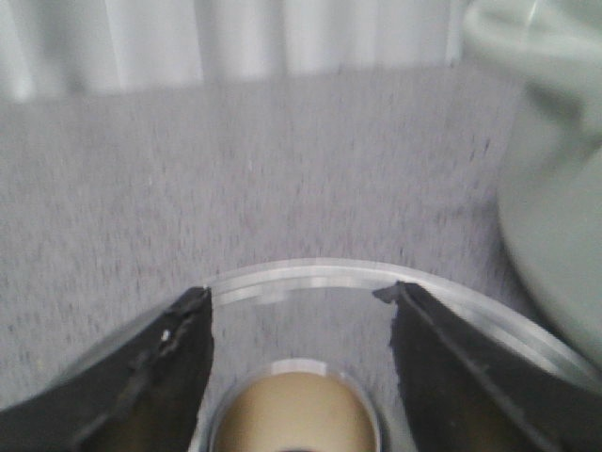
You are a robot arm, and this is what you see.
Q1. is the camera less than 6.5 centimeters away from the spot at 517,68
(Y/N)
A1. N

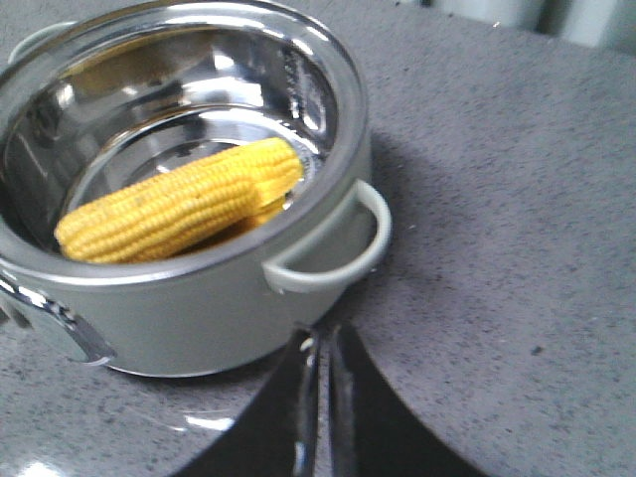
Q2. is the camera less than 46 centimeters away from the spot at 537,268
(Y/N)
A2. Y

